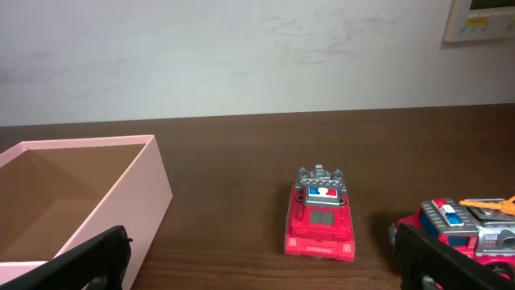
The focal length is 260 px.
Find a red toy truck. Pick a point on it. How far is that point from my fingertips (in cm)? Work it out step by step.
Where the fingertips would meet: pixel (254, 240), depth ~ 9.5 cm
Red toy truck: pixel (319, 222), depth ~ 24.7 cm
Forward = object depth - fingertip depth = 24.7 - 9.5 = 15.2 cm
Right of the fingertips ~ 6.1 cm
Down from the fingertips ~ 4.0 cm
Distance = sqrt(forward**2 + right**2 + down**2) = sqrt(15.2**2 + 6.1**2 + 4.0**2) = 16.9 cm
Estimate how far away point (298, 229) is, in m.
0.254
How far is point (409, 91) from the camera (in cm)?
58.6
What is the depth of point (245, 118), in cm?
60.6
